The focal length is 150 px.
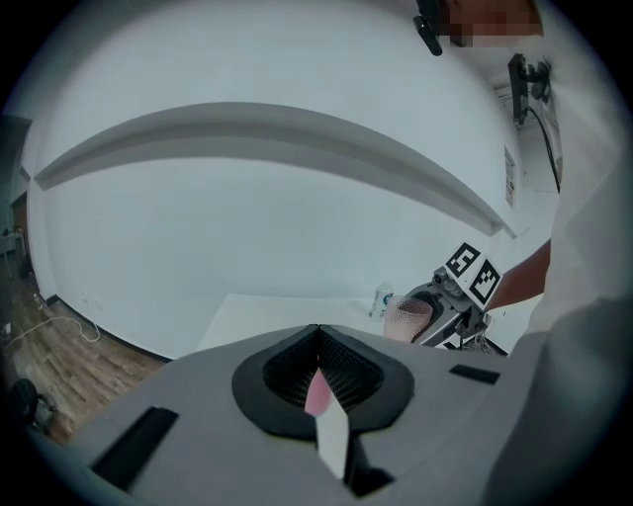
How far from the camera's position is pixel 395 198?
687 millimetres

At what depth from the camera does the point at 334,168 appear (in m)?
0.600

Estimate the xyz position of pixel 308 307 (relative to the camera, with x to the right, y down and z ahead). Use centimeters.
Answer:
(-4.4, 23.2, 60.2)

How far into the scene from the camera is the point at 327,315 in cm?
56.8

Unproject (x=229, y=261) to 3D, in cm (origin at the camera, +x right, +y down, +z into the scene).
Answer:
(-39.4, 3.9, 60.5)

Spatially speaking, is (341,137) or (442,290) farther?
(341,137)

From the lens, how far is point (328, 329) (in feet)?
0.327

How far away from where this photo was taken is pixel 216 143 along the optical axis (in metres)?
0.474

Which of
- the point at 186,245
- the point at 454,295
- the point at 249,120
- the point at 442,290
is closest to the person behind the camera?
the point at 454,295

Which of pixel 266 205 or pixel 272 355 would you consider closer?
pixel 272 355

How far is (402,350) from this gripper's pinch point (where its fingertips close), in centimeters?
5.8

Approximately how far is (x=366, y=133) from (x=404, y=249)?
0.608 m

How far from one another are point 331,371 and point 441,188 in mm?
1109

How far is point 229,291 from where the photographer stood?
24.93 inches

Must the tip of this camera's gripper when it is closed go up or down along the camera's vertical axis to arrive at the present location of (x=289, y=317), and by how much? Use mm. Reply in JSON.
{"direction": "down", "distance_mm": 186}

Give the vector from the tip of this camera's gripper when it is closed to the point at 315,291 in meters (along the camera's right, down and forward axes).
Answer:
(-0.026, 0.135, 0.607)

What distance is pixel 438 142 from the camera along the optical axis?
51.1cm

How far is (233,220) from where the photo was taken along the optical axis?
57.0cm

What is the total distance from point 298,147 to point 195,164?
0.454 m

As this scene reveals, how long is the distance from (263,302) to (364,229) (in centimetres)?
56.1

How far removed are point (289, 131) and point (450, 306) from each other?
0.763 metres

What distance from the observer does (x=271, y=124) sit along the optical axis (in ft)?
1.584

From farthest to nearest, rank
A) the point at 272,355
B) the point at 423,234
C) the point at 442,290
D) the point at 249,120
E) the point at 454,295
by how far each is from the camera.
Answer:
the point at 423,234 → the point at 249,120 → the point at 442,290 → the point at 454,295 → the point at 272,355

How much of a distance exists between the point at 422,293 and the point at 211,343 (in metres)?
0.535

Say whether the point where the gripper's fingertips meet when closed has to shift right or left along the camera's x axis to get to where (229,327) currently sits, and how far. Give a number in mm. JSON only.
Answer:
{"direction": "left", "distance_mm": 290}

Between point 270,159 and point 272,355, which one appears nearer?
point 272,355

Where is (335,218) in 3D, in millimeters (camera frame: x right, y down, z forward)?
(77, -152, 654)
